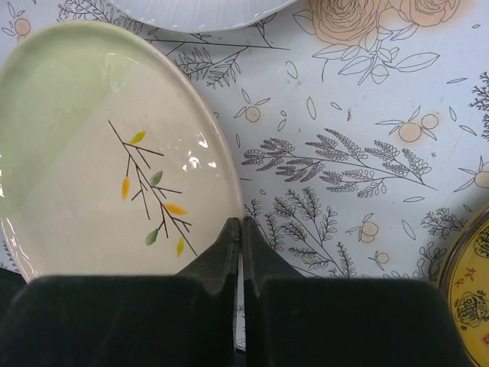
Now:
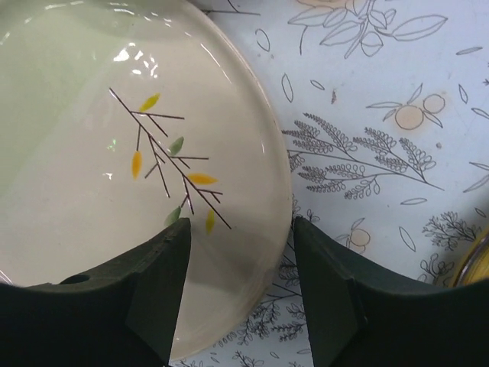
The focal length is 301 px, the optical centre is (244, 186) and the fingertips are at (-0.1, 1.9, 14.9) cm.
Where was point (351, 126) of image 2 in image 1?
[363, 139]
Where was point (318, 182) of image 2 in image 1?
[336, 184]
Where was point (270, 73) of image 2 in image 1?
[298, 96]
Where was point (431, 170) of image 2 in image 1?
[427, 174]
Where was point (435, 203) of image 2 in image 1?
[431, 201]
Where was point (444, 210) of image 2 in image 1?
[438, 206]
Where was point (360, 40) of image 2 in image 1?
[370, 71]
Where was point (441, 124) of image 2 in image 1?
[435, 137]
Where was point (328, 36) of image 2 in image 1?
[345, 67]
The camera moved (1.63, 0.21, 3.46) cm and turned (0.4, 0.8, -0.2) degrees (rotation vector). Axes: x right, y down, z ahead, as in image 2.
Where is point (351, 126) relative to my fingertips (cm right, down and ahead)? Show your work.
Match in image 1: (363, 139)
Lens distortion: small
With the camera's turn undone = (363, 139) rotated by (-0.4, -0.8, 0.2) degrees = (358, 142)
Shift in y = 142 − 126 = 16 px
Pixels from centre = 142 − 186 = -44 px
Depth = (focal length × move down − pixels from centre × move ahead) / shift = (301 × 0.21 − (-44) × 3.46) / 16 = (63.21 − (-152.24)) / 16 = 215.45 / 16 = 13.5 cm
Right of the camera = (x − centre x) × depth / focal length = (351 − 244) × 13.5 / 301 = 4.8 cm
Down from the camera = (y − centre y) × depth / focal length = (126 − 186) × 13.5 / 301 = -2.7 cm
From the fingertips = (right, down, depth) − fingertips = (4.8, -2.7, 13.5) − (-0.1, 1.9, 14.9) = (4.9, -4.6, -1.4) cm
Between the fingers? no
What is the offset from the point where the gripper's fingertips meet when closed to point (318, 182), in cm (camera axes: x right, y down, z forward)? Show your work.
Match in image 1: (336, 184)
Lens distortion: small
With the camera's turn undone = (336, 184) rotated by (-0.4, -0.8, 0.2) degrees = (331, 186)
Shift in x = 331 − 318 = 13 px
Pixels from centre = 331 − 244 = 87 px
Depth = (focal length × move right − pixels from centre × move ahead) / shift = (301 × 1.63 − 87 × 3.46) / 13 = (490.63 − 301.02) / 13 = 189.61 / 13 = 14.6 cm
Right of the camera = (x − centre x) × depth / focal length = (318 − 244) × 14.6 / 301 = 3.6 cm
Down from the camera = (y − centre y) × depth / focal length = (182 − 186) × 14.6 / 301 = -0.2 cm
From the fingertips = (right, down, depth) − fingertips = (3.6, -0.2, 14.6) − (-0.1, 1.9, 14.9) = (3.7, -2.1, -0.3) cm
Between the fingers? maybe
